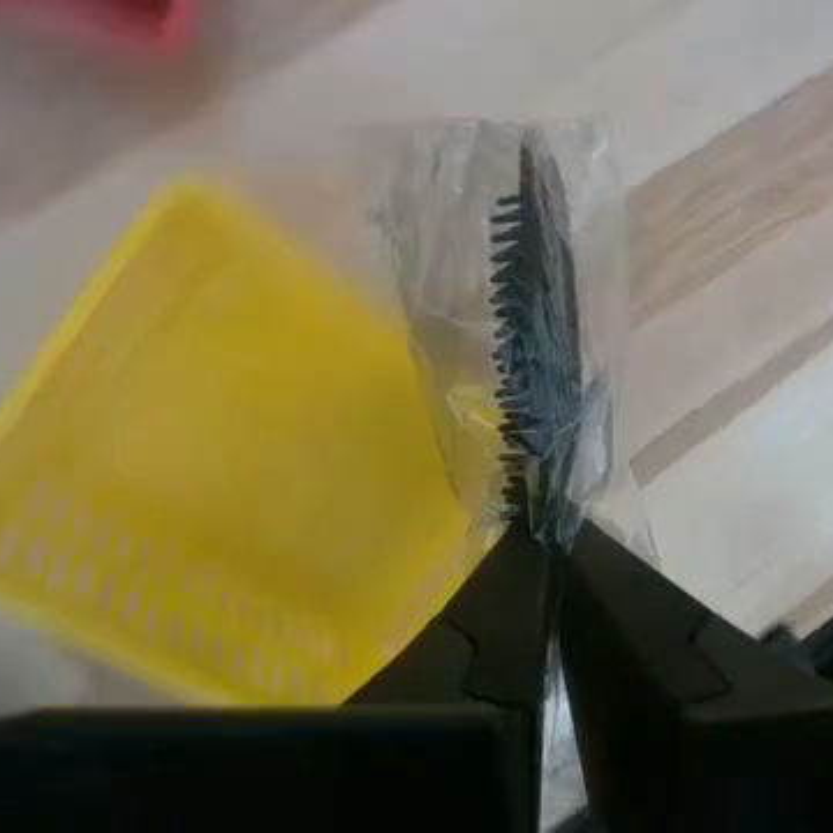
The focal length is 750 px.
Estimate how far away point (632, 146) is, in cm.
25.6
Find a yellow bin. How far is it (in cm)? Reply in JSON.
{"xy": [195, 507], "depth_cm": 23.9}
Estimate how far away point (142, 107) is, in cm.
20.7
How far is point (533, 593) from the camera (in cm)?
7.9
